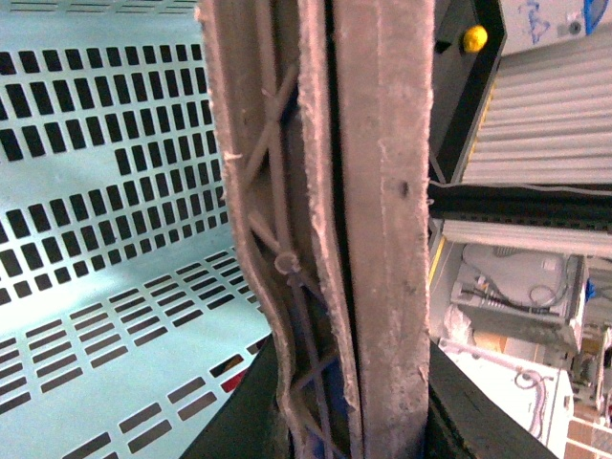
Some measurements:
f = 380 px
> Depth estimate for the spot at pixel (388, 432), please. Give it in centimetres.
7.0 centimetres
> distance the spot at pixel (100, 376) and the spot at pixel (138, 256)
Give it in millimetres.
110 millimetres
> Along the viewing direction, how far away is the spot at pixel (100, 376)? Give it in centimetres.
25.5 centimetres
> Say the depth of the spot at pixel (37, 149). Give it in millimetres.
266 millimetres
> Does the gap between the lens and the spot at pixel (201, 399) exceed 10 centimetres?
yes
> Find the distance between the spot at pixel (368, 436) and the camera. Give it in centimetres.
7.1 centimetres
